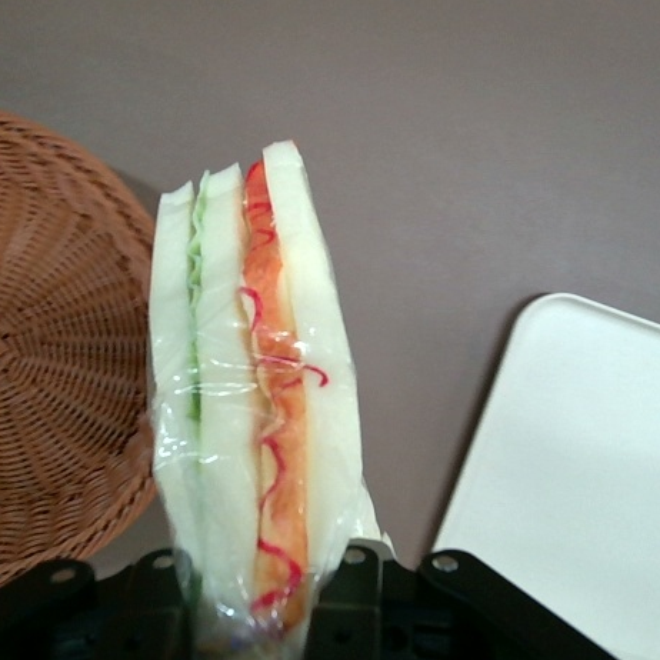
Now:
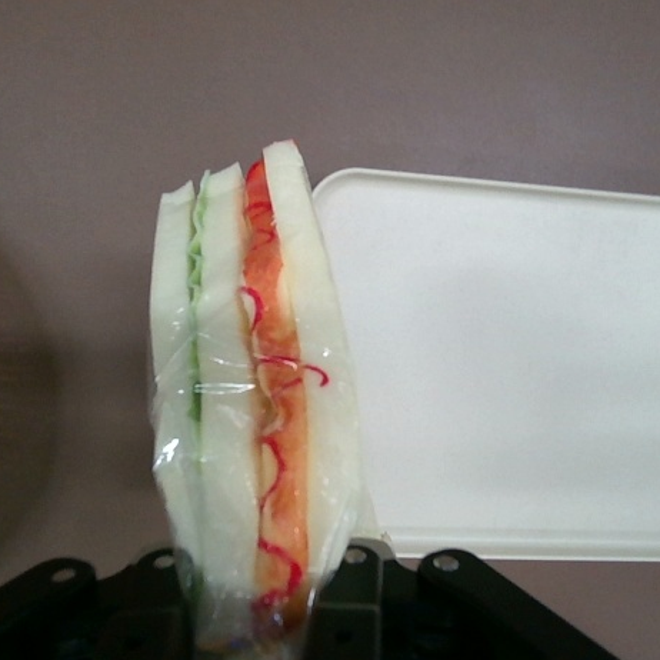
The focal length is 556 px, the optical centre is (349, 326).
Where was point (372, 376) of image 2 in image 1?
[531, 478]
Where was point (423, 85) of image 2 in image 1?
[648, 230]
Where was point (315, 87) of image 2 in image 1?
[553, 210]
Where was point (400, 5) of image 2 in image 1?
[648, 156]
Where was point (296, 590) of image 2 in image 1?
moved
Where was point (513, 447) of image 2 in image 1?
[639, 575]
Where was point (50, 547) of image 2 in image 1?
hidden
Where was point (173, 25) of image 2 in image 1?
[447, 125]
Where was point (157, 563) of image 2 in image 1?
on the gripper
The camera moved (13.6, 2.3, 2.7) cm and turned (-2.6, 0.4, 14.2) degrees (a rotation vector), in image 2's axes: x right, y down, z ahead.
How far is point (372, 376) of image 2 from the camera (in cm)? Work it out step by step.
Match in image 1: (531, 478)
Lens distortion: small
Corrected for the turn = (531, 478) rotated by (2.6, -0.4, -14.2) degrees = (553, 403)
Shift in x = 553 - 372 = 181 px
Pixels from centre = 553 - 349 = 204 px
Depth = (focal length * move right - pixels from centre * move ahead) / shift = (556 * 13.6 - 204 * 2.7) / 181 = (7561.6 - 550.8) / 181 = 7010.8 / 181 = 38.7 cm
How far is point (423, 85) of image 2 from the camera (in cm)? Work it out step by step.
Match in image 1: (648, 230)
Lens distortion: small
Corrected for the turn = (648, 230) rotated by (2.6, -0.4, -14.2) degrees = (611, 134)
Shift in x = 611 - 423 = 188 px
Pixels from centre = 611 - 349 = 262 px
Depth = (focal length * move right - pixels from centre * move ahead) / shift = (556 * 13.6 - 262 * 2.7) / 188 = (7561.6 - 707.4) / 188 = 6854.2 / 188 = 36.5 cm
